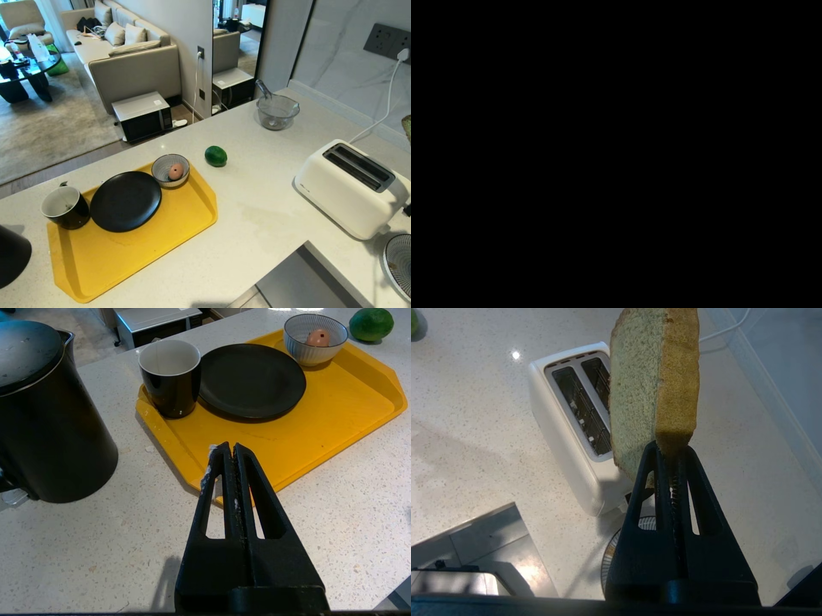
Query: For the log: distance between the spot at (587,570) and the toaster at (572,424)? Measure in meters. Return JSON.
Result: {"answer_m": 0.259}
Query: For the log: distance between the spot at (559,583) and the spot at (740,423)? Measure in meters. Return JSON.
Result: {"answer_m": 0.521}
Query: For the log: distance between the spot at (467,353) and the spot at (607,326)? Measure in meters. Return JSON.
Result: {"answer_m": 0.291}
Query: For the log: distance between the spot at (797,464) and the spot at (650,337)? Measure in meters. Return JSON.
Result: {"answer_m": 0.677}
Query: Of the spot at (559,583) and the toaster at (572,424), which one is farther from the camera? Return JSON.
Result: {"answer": "spot at (559,583)"}
